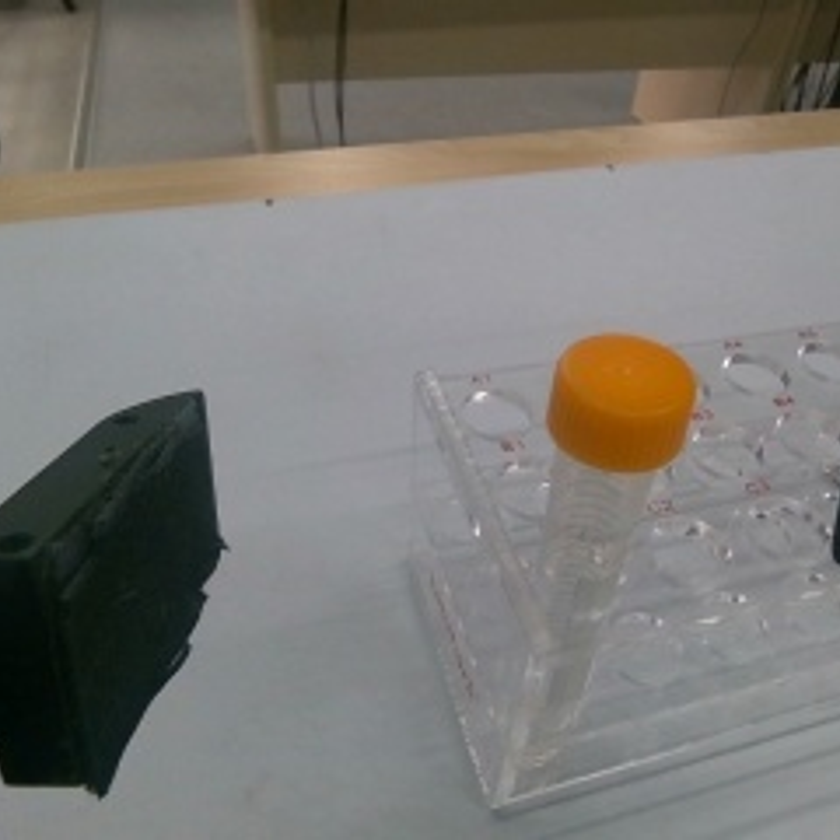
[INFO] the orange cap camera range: 11.0 cm
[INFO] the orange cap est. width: 1.9 cm
